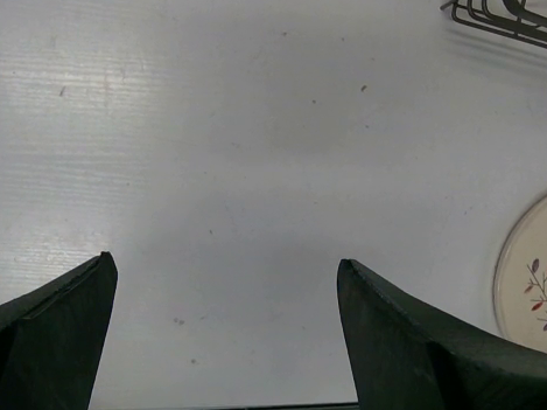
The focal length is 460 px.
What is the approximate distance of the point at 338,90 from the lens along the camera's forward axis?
402 mm

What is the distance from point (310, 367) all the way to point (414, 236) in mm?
157

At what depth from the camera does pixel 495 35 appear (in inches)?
16.90

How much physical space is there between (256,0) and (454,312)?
1.130 feet

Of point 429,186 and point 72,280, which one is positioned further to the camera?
point 429,186

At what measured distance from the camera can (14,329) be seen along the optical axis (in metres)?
0.083

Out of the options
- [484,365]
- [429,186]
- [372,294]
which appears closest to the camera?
[484,365]

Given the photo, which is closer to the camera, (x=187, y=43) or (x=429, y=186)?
(x=187, y=43)

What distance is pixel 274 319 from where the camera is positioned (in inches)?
16.39

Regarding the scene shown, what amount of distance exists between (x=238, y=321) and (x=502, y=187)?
282 mm

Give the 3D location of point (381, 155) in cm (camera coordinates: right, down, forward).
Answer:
(9.7, -4.4, 41.9)

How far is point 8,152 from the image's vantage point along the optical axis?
13.62 inches

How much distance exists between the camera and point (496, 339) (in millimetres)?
85

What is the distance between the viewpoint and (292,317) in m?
0.420

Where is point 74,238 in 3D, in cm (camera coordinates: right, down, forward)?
(-16.5, 2.8, 36.6)

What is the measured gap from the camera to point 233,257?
400 millimetres

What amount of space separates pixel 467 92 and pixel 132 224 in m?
0.323

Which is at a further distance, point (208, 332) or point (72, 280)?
point (208, 332)

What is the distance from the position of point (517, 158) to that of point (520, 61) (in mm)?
90

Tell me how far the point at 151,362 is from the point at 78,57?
0.263 metres

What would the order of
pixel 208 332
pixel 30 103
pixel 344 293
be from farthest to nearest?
pixel 208 332
pixel 30 103
pixel 344 293

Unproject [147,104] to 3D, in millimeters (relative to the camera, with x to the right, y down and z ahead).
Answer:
(-103, -82, 366)

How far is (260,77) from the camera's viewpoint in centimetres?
38.5
